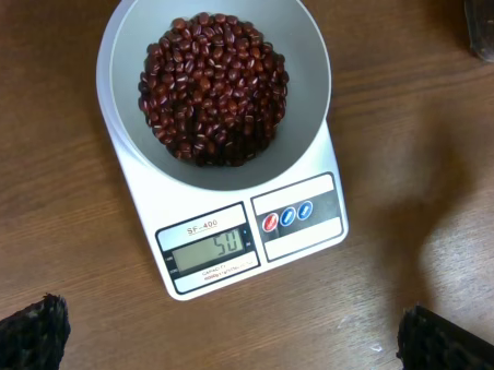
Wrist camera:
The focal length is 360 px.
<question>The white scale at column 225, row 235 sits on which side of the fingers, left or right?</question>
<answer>left</answer>
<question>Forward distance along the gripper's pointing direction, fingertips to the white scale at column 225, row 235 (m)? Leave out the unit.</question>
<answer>0.156</answer>
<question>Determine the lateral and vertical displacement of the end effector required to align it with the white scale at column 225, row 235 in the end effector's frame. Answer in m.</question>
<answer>left: 0.011, down: 0.071</answer>
